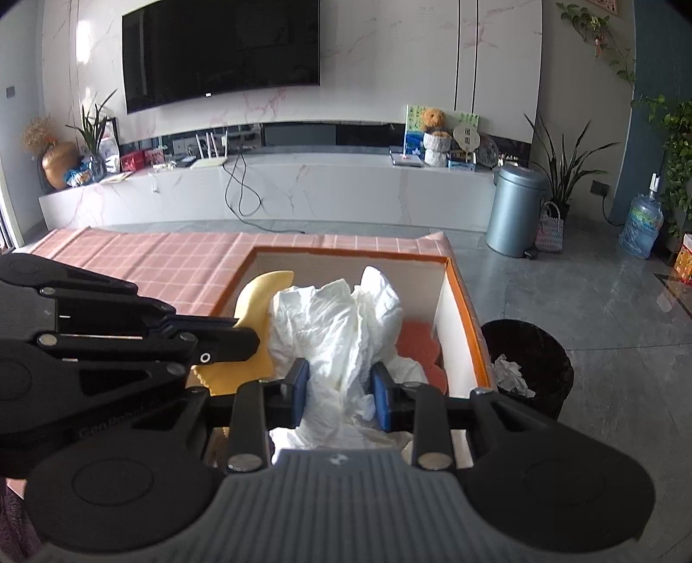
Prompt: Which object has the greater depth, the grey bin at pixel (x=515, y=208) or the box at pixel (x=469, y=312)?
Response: The grey bin.

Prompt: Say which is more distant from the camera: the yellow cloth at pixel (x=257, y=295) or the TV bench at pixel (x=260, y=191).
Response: The TV bench.

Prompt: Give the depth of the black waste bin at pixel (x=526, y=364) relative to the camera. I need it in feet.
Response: 2.2 feet.

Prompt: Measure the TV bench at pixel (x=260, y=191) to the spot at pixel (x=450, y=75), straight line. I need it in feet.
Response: 3.8 feet.

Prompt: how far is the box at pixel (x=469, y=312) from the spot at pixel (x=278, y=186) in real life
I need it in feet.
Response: 4.8 feet.

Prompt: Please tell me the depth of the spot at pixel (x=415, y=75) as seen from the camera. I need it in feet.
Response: 4.5 feet.

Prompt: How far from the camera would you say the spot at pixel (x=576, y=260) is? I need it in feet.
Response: 4.5 feet.

